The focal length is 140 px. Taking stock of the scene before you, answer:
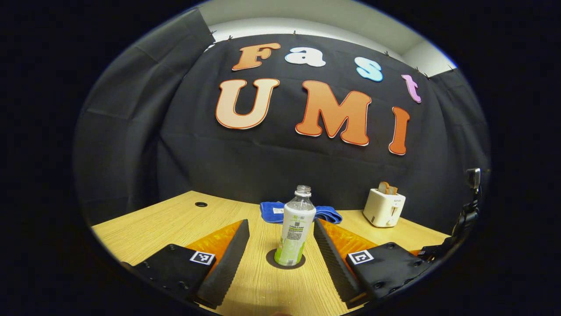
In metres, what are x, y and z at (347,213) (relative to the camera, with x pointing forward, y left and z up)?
(0.605, -0.341, -0.303)

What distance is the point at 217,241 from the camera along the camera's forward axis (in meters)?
0.10

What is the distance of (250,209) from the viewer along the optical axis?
565mm

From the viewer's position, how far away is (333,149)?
1.947 ft

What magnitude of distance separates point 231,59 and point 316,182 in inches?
38.57

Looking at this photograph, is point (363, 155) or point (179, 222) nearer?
point (179, 222)

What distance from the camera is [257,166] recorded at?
613 millimetres

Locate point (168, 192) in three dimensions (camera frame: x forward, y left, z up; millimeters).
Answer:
(638, 687, -218)

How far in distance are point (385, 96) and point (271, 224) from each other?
0.96 meters

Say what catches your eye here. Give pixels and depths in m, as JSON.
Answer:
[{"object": "coaster", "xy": [270, 260], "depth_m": 0.247}, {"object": "bottle", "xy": [295, 232], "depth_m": 0.208}]

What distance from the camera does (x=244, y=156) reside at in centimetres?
61.2

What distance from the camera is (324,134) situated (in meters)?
0.59

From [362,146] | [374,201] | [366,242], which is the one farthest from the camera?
[362,146]

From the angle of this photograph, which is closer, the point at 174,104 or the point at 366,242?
the point at 366,242

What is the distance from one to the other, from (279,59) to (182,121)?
69.4 cm

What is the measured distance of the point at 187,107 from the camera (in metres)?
0.62

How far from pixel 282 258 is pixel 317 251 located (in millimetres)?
119

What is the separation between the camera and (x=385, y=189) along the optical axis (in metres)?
0.49
